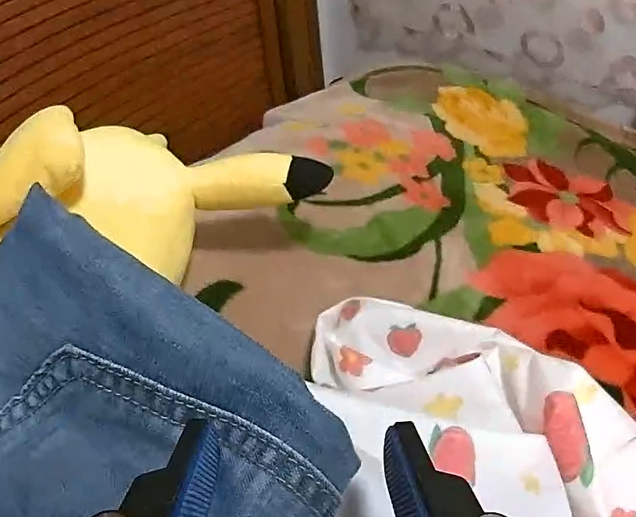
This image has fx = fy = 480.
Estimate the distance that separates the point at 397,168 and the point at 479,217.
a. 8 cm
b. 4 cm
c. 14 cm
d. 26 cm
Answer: c
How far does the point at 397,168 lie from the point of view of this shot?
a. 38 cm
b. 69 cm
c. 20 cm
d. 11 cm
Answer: b
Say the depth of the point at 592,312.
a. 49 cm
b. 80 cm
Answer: a
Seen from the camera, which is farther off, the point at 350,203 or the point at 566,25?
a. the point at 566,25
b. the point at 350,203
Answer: a
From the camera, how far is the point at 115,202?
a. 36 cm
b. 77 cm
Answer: a
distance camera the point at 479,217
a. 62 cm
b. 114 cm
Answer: a
